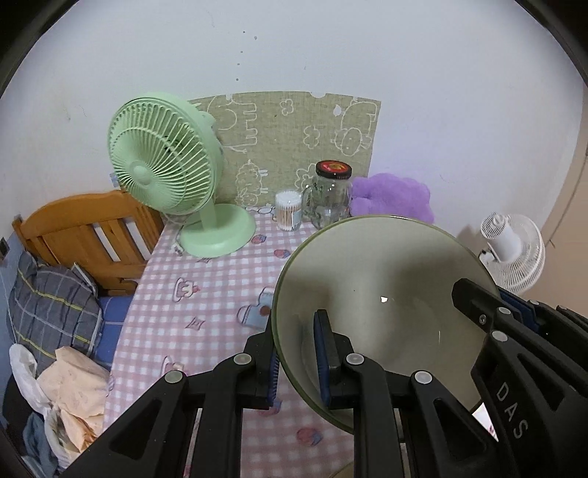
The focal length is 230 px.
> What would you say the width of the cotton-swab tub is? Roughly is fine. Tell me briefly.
54 millimeters, roughly.
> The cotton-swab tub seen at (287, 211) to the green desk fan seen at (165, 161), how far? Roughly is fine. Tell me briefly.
Estimated: 261 millimeters.
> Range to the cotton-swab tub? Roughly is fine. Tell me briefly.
Depth: 446 millimeters.
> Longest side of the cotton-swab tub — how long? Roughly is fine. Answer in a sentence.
I'd say 86 millimeters.
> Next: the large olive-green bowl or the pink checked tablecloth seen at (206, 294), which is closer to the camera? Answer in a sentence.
The large olive-green bowl is the nearer one.
